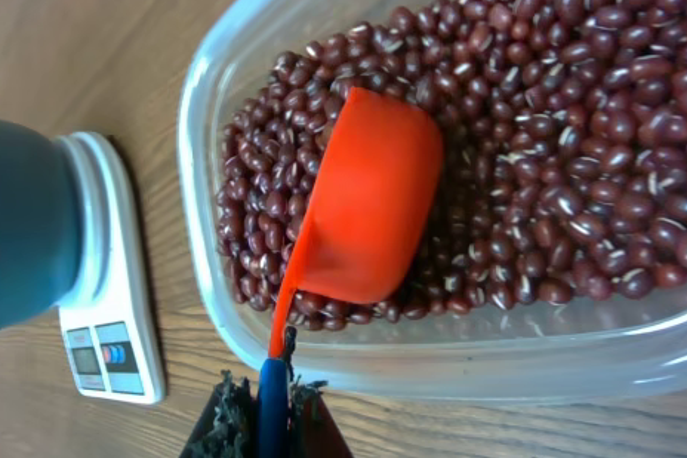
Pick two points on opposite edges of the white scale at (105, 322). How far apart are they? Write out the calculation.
Real size ≈ 21.3 cm
Edge pixels: (76, 132), (119, 400)
Apparent size = √((119 − 76)² + (400 − 132)²) = 271 px
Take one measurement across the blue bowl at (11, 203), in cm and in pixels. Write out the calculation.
Real size ≈ 13.9 cm
Edge pixels: (1, 121), (24, 321)
Apparent size = √((24 − 1)² + (321 − 121)²) = 201 px
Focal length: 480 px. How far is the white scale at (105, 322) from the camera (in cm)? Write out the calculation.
Distance = focal length × real size / apparent size = 480 × 21.3 / 271 = 37.7 cm
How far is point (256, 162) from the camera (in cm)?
15.8
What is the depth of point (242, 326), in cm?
15.6
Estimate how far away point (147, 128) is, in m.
0.35
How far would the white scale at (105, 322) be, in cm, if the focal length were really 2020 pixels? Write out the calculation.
Distance = focal length × real size / apparent size = 2020 × 21.3 / 271 = 158.8 cm
